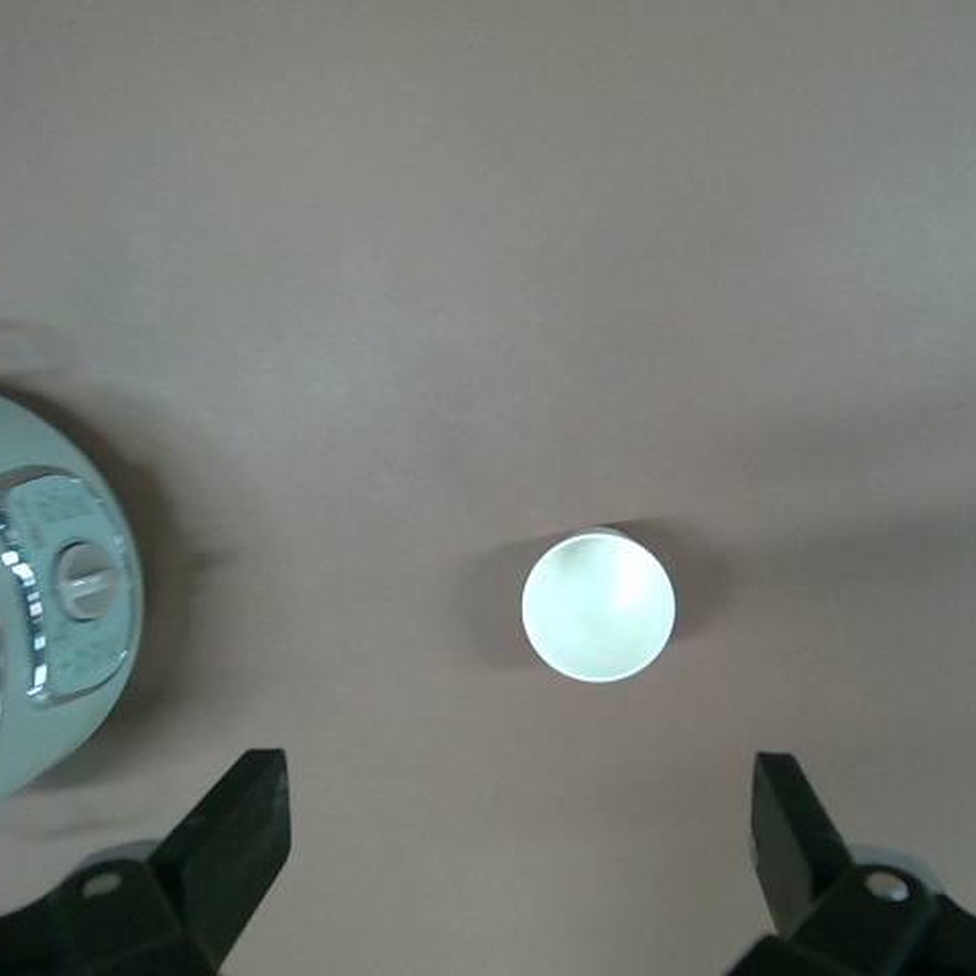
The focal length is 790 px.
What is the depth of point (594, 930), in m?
0.51
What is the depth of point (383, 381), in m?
0.47
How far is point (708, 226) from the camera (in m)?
0.45
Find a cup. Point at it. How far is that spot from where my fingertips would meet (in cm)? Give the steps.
Where the fingertips would meet: at (520, 794), depth ~ 16.4 cm
Cup: at (596, 594), depth ~ 47.6 cm
Forward = object depth - fingertip depth = 47.6 - 16.4 = 31.2 cm
Right of the fingertips ~ 2.7 cm
Down from the fingertips ~ -0.3 cm
Distance = sqrt(forward**2 + right**2 + down**2) = sqrt(31.2**2 + 2.7**2 + (-0.3)**2) = 31.3 cm
